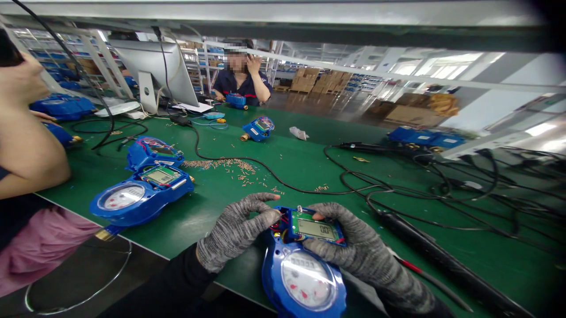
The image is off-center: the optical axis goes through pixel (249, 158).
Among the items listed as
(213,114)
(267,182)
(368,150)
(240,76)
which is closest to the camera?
(267,182)

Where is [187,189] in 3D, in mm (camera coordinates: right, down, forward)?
(-137, 91, 301)

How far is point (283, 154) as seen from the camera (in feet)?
1.79

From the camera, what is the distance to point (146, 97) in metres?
0.76

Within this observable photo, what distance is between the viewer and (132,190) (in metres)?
0.26

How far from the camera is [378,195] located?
1.316ft

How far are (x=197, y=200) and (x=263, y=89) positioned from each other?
3.512 ft

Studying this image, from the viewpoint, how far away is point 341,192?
0.40 metres

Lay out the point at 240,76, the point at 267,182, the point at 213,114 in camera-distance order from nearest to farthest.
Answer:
1. the point at 267,182
2. the point at 213,114
3. the point at 240,76

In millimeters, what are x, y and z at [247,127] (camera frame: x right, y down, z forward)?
(-12, -176, 586)

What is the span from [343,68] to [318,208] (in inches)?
21.93

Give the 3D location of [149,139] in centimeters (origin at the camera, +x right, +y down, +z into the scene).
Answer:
(-29.4, -7.4, 40.0)

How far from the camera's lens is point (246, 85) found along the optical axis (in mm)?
1127

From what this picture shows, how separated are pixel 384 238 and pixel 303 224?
0.26 m

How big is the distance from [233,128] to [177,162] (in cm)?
42.8

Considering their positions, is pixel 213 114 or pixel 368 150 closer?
pixel 368 150

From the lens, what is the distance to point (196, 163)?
0.46m

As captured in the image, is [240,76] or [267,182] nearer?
[267,182]

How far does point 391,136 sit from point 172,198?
3.672 feet

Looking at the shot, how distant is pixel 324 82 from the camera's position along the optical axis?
777.6cm

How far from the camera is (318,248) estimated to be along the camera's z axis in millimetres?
170

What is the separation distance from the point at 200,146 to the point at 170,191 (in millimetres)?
328
